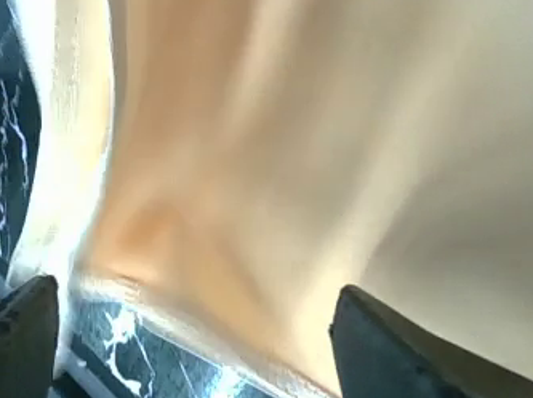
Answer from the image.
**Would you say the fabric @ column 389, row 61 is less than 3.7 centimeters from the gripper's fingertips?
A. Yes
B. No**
B

